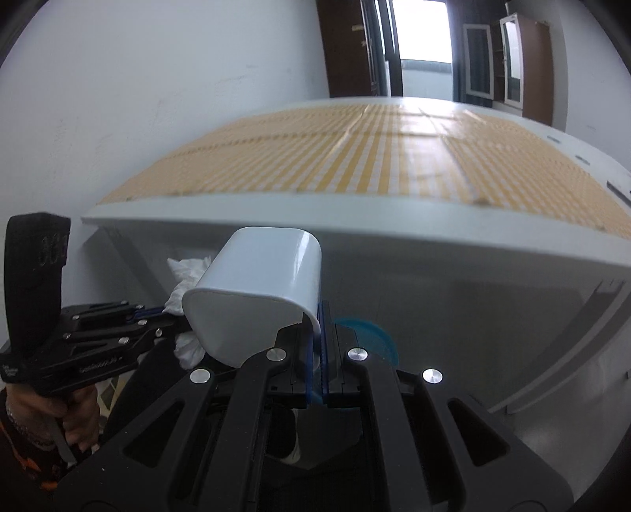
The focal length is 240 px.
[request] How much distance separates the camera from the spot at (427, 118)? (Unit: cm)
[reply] 55.3
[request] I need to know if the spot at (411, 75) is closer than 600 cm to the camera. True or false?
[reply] True
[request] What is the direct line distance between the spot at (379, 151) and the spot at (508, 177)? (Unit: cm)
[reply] 20.1
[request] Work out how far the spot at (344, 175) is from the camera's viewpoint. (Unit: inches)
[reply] 11.2
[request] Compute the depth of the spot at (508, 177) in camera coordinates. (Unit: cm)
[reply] 24.5
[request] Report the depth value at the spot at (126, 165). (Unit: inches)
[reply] 21.5
